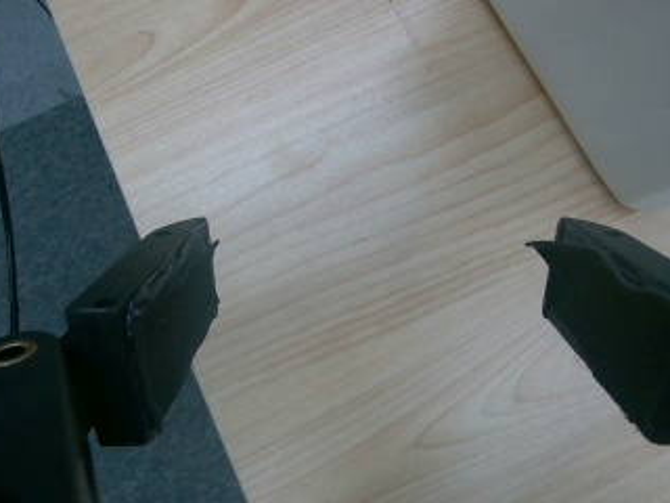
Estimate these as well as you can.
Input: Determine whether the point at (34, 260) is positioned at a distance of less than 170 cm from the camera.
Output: Yes.
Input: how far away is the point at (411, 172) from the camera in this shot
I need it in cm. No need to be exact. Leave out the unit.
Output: 21
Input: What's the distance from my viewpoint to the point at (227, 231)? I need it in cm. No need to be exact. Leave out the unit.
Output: 21
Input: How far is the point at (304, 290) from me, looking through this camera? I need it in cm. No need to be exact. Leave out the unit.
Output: 20
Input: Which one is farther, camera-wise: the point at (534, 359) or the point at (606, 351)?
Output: point at (534, 359)
